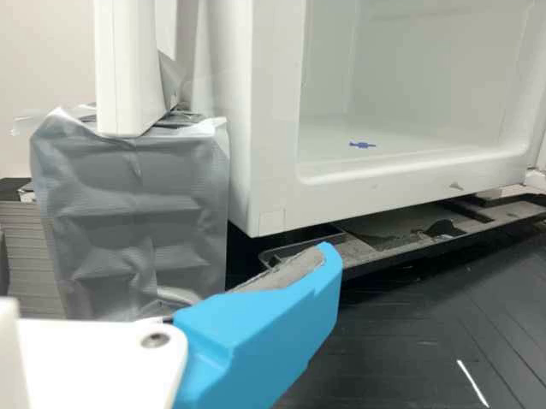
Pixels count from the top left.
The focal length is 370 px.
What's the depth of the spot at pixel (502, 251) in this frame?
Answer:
around 31.6 cm
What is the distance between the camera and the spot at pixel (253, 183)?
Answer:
around 22.7 cm
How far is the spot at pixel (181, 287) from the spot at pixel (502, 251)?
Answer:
around 26.5 cm
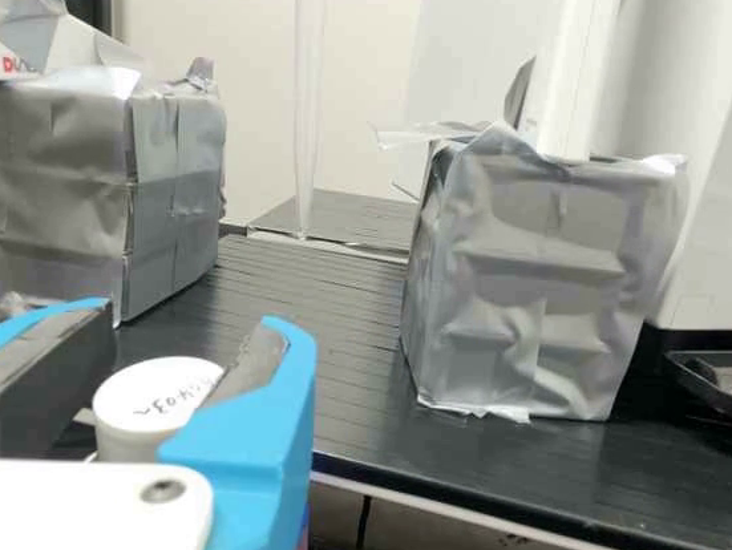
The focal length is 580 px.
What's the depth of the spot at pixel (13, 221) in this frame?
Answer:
around 28.7 cm
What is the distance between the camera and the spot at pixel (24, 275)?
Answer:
around 29.4 cm
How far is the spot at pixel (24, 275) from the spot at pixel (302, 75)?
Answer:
around 17.6 cm
